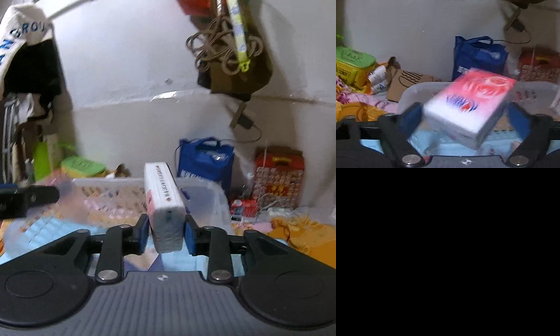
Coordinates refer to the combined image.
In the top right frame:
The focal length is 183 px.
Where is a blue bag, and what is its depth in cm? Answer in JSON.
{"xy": [477, 56], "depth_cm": 82.1}
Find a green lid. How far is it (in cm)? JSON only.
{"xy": [351, 62], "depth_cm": 80.6}
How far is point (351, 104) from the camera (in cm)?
63.9
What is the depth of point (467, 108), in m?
0.126
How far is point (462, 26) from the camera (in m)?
0.896
